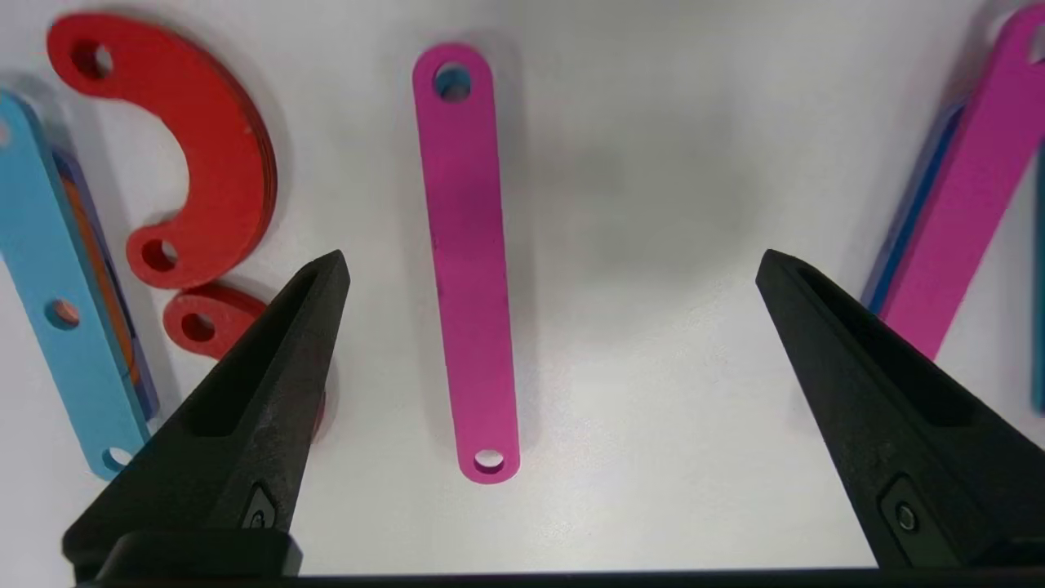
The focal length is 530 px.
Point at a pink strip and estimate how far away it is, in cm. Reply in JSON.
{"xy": [470, 260], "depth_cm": 14.4}
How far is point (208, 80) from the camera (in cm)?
13.1
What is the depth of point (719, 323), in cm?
16.4
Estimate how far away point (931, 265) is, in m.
0.146
